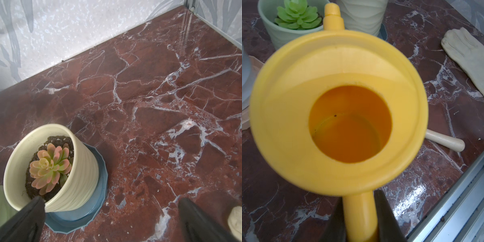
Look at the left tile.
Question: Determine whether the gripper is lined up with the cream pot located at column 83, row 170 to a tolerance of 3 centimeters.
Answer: No

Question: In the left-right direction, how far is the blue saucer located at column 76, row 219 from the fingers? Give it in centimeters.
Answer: 5.6 centimeters to the left

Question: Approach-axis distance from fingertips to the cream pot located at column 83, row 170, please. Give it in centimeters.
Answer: 7.1 centimeters

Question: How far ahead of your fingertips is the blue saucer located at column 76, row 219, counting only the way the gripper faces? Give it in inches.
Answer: 2.8 inches

